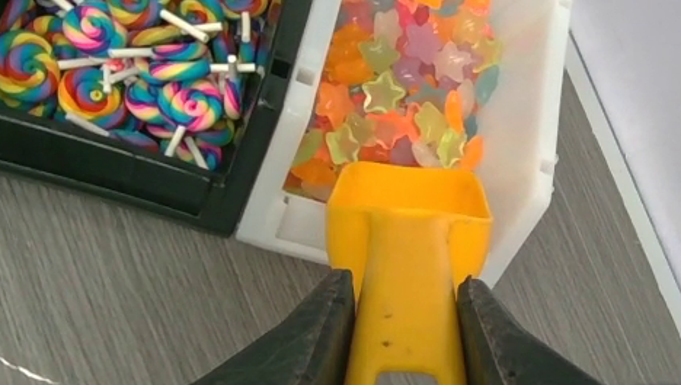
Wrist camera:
Is pixel 331,314 set back farther from the camera than pixel 115,183?
no
Tell me the distance from the viewpoint to pixel 230,146.
Its depth is about 0.293 metres.
Give an estimate of the distance between pixel 331,314 and pixel 74,221.
That's roughly 0.202 metres.
How far off is pixel 115,183 from pixel 611,28?
Roughly 0.309 metres in a straight line.
Quick one: pixel 463,259 or pixel 290,211, which is farther out from the camera?
Pixel 290,211, I'd say.
Please compute the straight-line distance between pixel 463,259 and pixel 230,146.
The distance is about 0.164 metres.
Which has the larger distance to the camera, pixel 611,28 or pixel 74,221?
Pixel 611,28 is farther.
